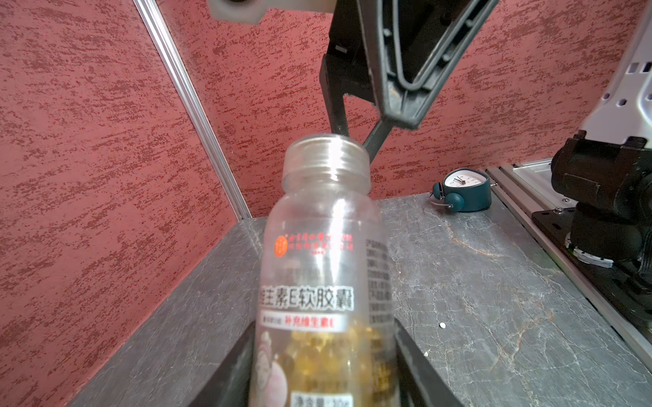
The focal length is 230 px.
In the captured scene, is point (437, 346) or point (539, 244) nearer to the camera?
point (437, 346)

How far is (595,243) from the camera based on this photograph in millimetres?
276

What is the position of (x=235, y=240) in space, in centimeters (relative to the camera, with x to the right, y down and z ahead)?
(-24.6, 10.2, 64.4)

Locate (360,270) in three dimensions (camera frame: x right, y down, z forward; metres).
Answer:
(0.012, 0.020, 0.072)

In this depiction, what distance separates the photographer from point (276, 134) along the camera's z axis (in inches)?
26.36

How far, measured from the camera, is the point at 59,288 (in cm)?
37.4

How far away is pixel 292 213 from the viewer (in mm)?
80

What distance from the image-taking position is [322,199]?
3.16 inches

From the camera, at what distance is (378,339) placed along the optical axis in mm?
68

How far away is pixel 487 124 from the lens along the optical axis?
542mm

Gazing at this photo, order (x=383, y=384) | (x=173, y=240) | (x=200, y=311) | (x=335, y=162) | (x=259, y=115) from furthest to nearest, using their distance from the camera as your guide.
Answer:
(x=259, y=115) > (x=173, y=240) > (x=200, y=311) > (x=335, y=162) > (x=383, y=384)

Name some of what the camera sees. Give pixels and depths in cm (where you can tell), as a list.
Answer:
- teal alarm clock (465, 192): 44.3 cm
- clear bottle (324, 247)

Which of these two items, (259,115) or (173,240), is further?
(259,115)

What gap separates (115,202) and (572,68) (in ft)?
3.16

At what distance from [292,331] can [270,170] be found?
693 mm

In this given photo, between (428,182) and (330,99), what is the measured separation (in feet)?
1.84

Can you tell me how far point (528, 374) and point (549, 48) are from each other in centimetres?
56.5

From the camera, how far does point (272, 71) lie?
1.954 feet
